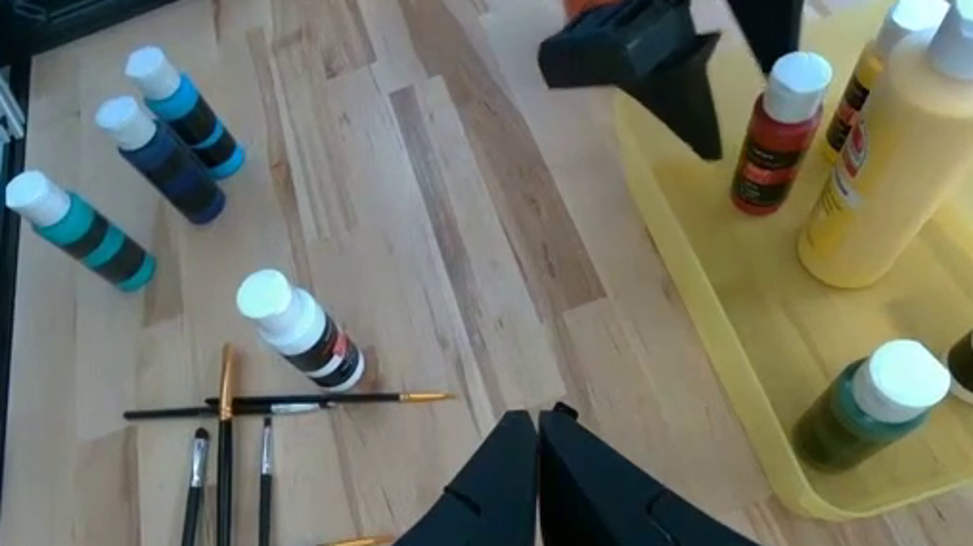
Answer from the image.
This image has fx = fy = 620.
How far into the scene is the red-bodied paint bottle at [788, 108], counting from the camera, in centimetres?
30.2 centimetres
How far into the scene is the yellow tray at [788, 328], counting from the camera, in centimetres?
34.6 centimetres
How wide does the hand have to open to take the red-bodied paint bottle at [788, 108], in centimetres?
3.2 centimetres
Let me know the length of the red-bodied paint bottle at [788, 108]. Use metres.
0.098 metres
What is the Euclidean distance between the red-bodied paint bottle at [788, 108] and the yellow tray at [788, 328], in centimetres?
11.9 centimetres
